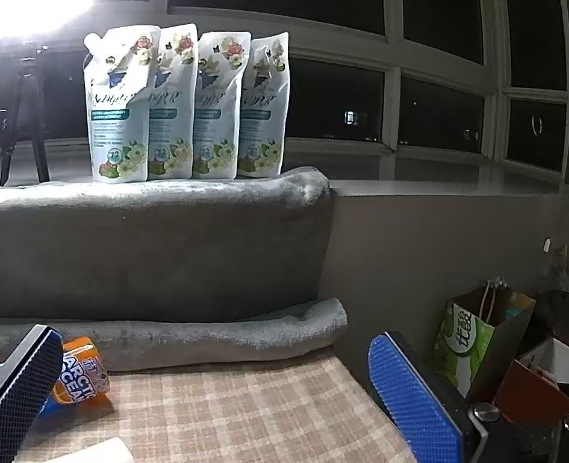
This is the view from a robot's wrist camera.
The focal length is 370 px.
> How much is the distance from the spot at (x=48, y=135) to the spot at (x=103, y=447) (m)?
1.09 m.
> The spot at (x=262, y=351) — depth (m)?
0.41 m.
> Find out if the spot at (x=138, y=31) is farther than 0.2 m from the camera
Yes.
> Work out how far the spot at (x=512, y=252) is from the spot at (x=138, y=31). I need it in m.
0.80 m.
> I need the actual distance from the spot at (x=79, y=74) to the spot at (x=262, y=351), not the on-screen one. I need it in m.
1.03 m.
